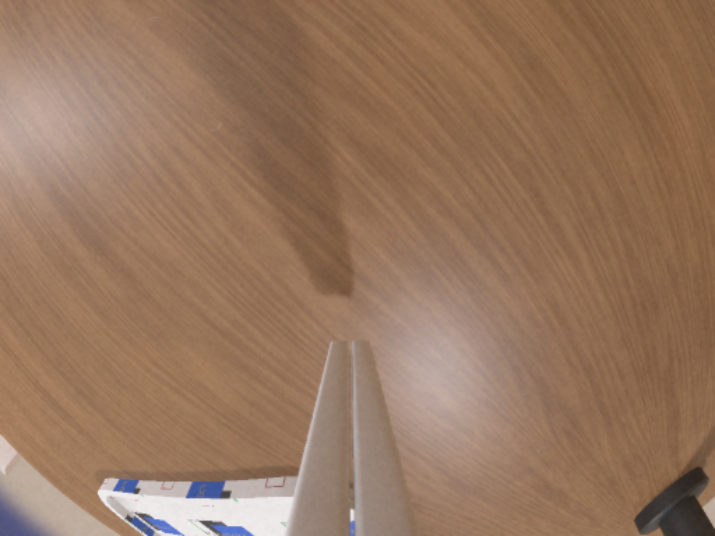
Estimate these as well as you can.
What move in the plane normal to the approach direction makes the tool tip face point (25,228) head-on?
134 mm left, 33 mm up
If I wanted my jaws lined up with point (92,264), how far would I slide sideways?
92 mm left
Which way should you move, and how far in each direction, so you point directly at point (616,91)?
78 mm right, 74 mm up
